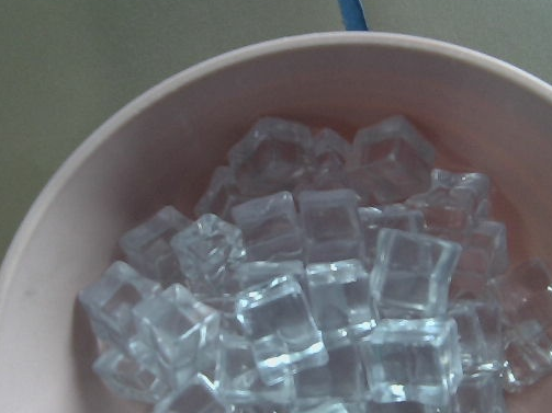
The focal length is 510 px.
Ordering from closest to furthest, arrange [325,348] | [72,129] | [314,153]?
[325,348]
[314,153]
[72,129]

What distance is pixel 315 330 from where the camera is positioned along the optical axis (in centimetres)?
15.6

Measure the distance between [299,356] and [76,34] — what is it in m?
0.18

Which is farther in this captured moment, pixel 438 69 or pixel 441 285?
pixel 441 285

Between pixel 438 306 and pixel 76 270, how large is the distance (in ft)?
0.39

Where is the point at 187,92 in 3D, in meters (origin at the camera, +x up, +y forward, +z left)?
(0.031, 0.139, 0.024)

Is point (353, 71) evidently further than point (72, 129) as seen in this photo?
No

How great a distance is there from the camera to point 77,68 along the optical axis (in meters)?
0.24

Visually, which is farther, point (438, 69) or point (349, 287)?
point (349, 287)

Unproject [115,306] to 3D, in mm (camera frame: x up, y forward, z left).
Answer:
(-34, 173, 54)

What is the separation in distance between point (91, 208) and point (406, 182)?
0.10 metres

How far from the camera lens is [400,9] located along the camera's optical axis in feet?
0.75

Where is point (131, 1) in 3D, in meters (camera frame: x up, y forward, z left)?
(0.092, 0.235, 0.065)

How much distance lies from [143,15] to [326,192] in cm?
12.5

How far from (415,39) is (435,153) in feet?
0.19

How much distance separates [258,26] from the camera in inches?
9.16

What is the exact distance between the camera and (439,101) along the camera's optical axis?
0.16 metres

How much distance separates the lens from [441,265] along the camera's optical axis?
0.16 m

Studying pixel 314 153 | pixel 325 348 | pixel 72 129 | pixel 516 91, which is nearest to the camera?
pixel 516 91

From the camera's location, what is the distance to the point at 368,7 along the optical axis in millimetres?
231

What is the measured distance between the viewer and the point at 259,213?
0.18 metres

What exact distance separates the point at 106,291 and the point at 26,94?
115 mm

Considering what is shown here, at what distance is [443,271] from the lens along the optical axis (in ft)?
0.54
